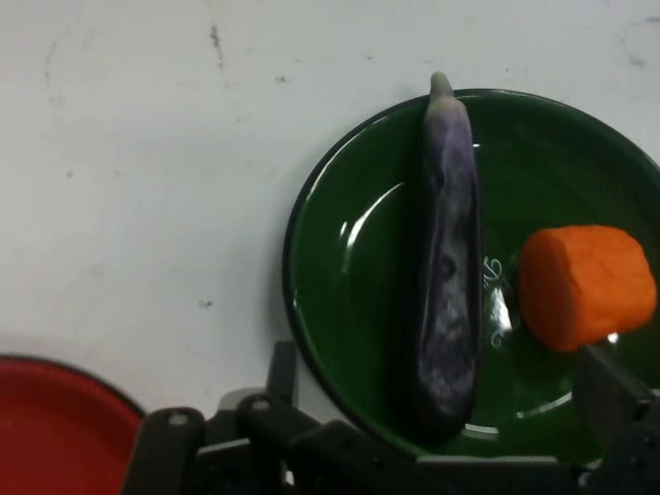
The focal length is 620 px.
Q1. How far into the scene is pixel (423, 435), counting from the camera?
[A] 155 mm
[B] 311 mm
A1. B

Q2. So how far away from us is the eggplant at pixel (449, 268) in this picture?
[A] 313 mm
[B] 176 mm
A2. A

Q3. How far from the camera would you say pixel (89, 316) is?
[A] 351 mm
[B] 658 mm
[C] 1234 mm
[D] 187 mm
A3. A

